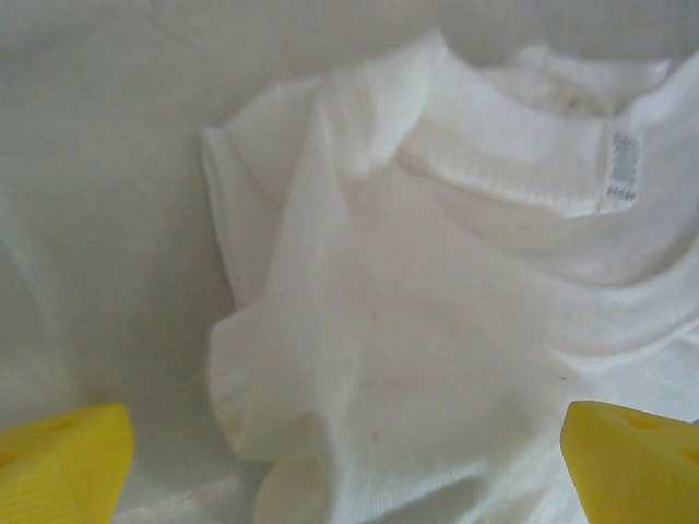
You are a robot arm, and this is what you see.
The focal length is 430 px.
Please give the horizontal and the vertical move that line up the jaws with the t-shirt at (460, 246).
Answer:
1.3 inches to the right and 0.9 inches up.
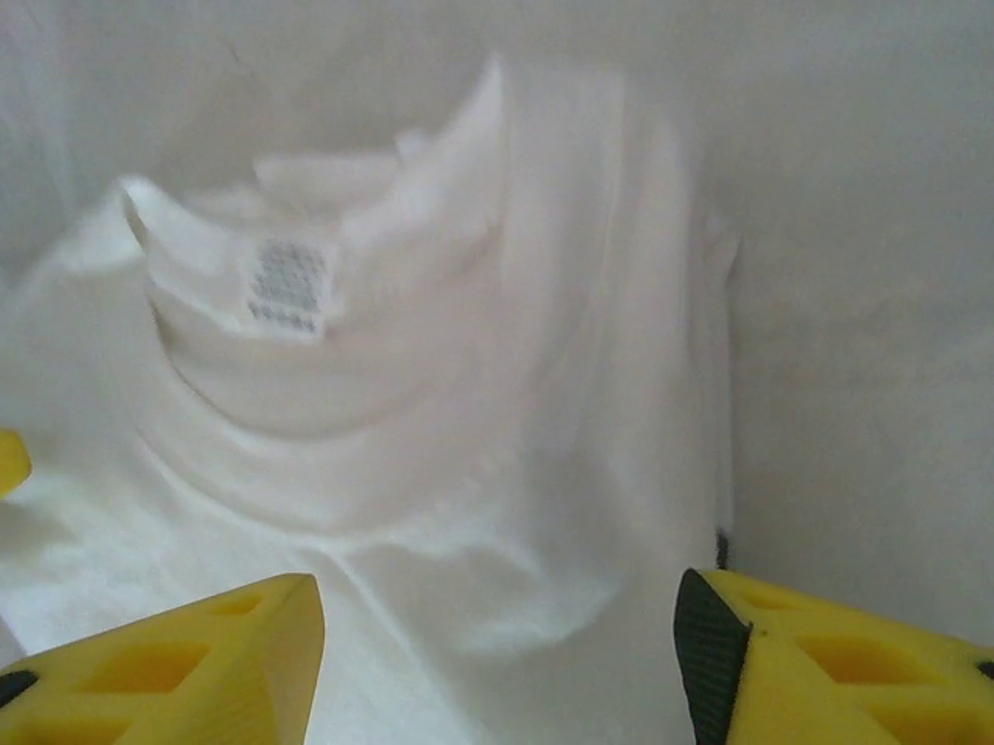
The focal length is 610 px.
Please give the horizontal and the vertical move that line up the jaws with the t-shirt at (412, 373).
Answer:
0.9 inches to the left and 0.1 inches up.
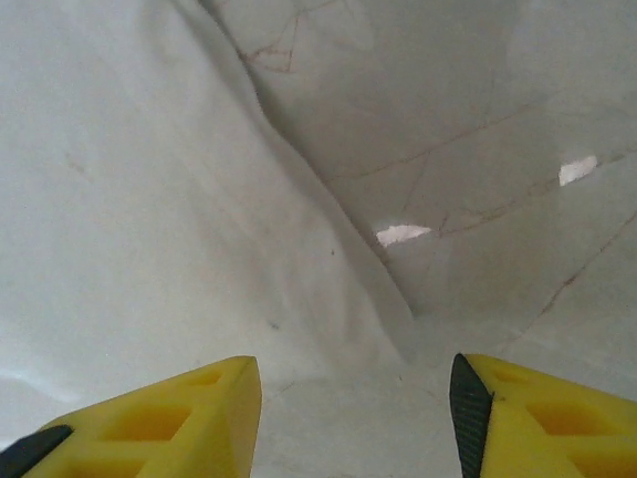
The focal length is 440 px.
Please give the horizontal and the vertical move that line up the jaws with the white cloth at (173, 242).
Answer:
1.8 inches to the left and 0.8 inches up.
